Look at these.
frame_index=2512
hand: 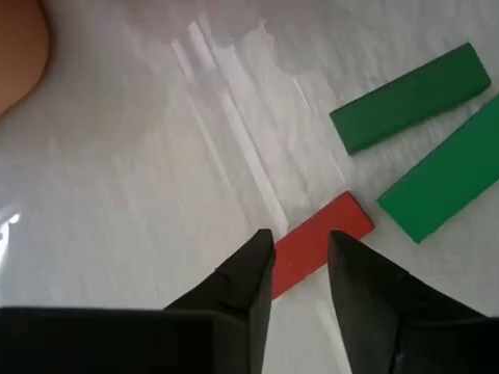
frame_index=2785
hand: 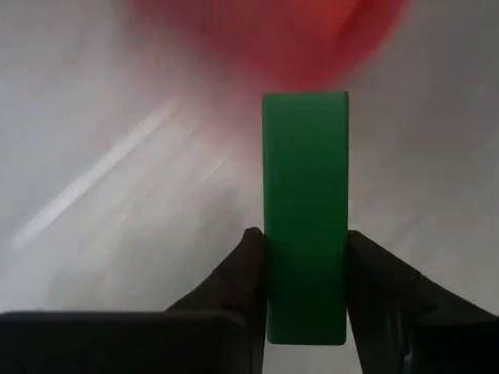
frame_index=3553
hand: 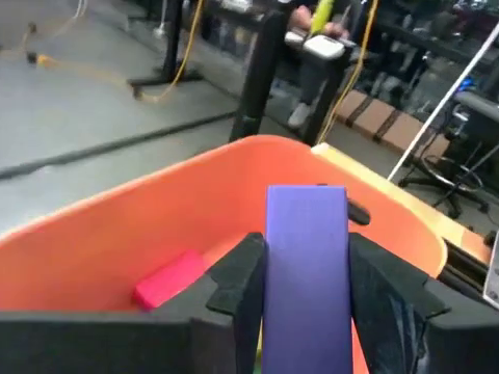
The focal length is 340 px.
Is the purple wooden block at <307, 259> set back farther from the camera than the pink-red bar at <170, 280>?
no
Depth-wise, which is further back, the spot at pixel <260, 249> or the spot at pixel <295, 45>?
the spot at pixel <295, 45>
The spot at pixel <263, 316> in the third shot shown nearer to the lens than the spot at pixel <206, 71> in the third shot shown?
yes
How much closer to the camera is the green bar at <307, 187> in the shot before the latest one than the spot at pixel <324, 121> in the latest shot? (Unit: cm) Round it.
201 centimeters
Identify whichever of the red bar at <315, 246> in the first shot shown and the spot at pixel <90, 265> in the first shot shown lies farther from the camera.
the spot at pixel <90, 265> in the first shot shown
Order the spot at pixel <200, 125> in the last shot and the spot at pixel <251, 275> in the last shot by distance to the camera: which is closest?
the spot at pixel <251, 275> in the last shot
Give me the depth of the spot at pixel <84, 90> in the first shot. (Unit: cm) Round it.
around 26 centimeters
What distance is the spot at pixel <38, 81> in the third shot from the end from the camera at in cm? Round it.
around 26 centimeters
